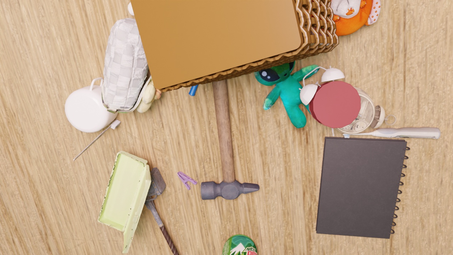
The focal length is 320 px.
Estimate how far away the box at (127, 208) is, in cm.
69.9
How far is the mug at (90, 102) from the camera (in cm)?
68.3
